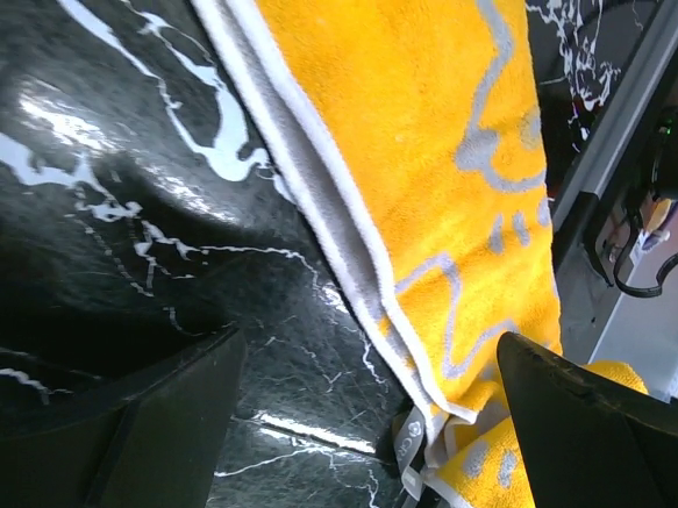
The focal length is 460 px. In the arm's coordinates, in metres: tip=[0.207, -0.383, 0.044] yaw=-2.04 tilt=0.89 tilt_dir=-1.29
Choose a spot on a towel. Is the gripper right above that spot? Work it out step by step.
Towel: at (393, 109)
Spot straight below the gripper: (311, 314)
Error right in the picture ≈ 0.028 m
Error up in the picture ≈ 0.073 m
Picture right, in the arm's axes = (cos(yaw), sin(yaw)) = (cos(-2.04), sin(-2.04)) = (-0.452, -0.892)
Picture up, in the arm's axes = (-sin(yaw), cos(yaw)) = (0.892, -0.452)
Move = error right × picture right + error up × picture up = 0.028 × (-0.452, -0.892) + 0.073 × (0.892, -0.452) = (0.052, -0.058) m
New position = tip + move = (0.207, -0.383) + (0.052, -0.058) = (0.259, -0.441) m
Distance to move = √(0.052² + (-0.058)²) = 0.078 m
Lined up (within 0.02 m)? 0.078 ≥ 0.02, so no
